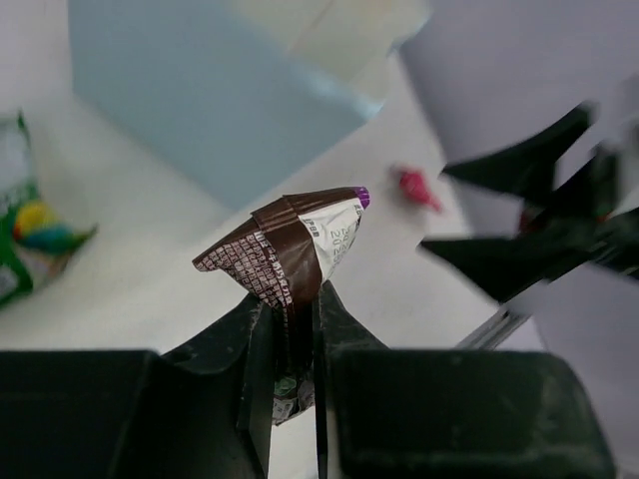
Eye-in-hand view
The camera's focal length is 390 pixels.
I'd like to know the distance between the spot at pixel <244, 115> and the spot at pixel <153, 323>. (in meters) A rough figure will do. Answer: My estimate is 0.23 meters.
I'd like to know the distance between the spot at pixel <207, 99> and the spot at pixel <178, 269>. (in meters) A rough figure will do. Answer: My estimate is 0.19 meters.
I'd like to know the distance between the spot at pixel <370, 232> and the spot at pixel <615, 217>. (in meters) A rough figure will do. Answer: My estimate is 0.33 meters.
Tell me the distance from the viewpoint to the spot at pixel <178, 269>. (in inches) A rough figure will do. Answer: Roughly 16 inches.
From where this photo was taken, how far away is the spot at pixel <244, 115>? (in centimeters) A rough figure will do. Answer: Roughly 29 centimeters from the viewpoint.
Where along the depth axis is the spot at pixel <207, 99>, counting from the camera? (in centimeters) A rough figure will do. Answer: The spot at pixel <207, 99> sits about 30 centimeters away.
